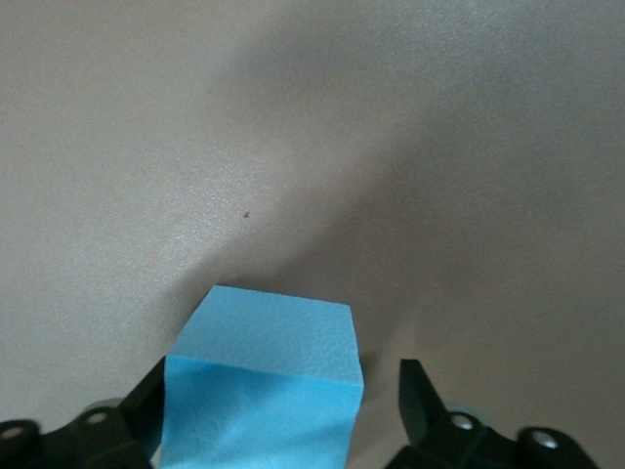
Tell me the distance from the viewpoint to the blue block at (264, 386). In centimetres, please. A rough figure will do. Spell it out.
Eleven centimetres
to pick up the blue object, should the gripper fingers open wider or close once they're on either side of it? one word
close
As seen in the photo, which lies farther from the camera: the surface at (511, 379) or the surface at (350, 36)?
The surface at (511, 379)
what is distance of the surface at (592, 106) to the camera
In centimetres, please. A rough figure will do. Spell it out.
Fourteen centimetres
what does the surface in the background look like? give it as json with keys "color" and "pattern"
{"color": "grey", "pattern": "plain"}
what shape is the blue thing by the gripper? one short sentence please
it's a boxy block with flat faces and straight edges.
